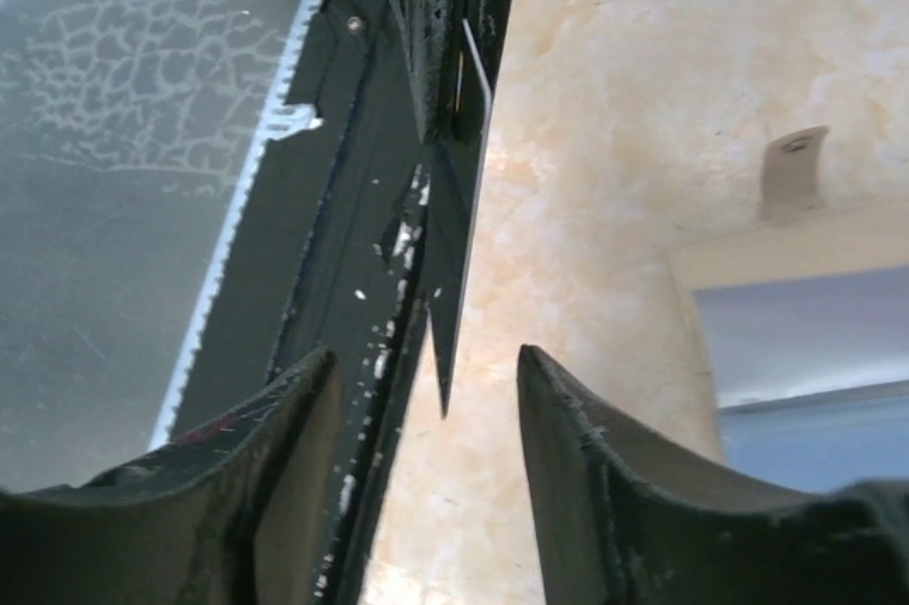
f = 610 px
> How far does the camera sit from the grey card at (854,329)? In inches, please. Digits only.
9
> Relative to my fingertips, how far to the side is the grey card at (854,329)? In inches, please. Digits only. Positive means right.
+6
